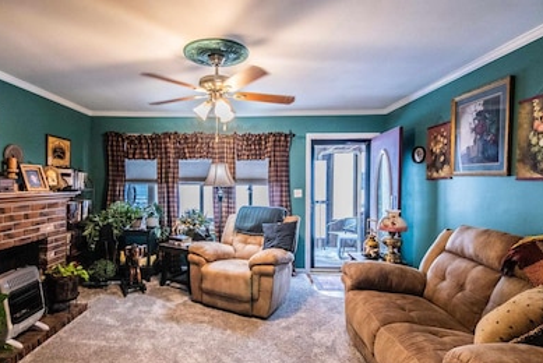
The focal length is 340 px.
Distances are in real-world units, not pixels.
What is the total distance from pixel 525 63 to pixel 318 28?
1.59m

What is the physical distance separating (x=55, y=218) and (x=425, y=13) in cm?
375

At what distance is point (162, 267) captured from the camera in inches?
171

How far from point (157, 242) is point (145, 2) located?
3.39 m

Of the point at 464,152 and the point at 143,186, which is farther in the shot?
the point at 143,186

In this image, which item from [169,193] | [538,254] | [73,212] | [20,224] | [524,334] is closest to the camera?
[524,334]

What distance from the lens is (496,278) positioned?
238 centimetres

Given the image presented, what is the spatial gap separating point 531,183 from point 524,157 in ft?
0.67

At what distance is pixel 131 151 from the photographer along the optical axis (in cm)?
506

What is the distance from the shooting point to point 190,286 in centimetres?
380

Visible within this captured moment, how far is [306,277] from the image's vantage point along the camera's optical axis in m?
4.97

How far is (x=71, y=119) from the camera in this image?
14.9 feet

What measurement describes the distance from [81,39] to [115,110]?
266 centimetres

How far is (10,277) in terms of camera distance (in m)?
2.52

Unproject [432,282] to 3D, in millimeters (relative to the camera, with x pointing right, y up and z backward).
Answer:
(1273, -838, -2857)

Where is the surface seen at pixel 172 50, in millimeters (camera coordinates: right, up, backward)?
(-820, 1032, -2769)

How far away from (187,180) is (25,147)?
88.0 inches

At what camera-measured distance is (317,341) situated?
9.51ft

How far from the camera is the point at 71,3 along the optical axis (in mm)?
2032

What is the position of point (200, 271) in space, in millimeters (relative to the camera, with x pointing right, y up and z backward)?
(-815, -1013, -3658)

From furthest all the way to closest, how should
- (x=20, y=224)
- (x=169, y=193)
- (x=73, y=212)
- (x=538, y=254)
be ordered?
(x=169, y=193)
(x=73, y=212)
(x=20, y=224)
(x=538, y=254)

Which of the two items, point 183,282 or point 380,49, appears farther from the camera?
point 183,282

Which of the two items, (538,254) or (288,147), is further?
(288,147)
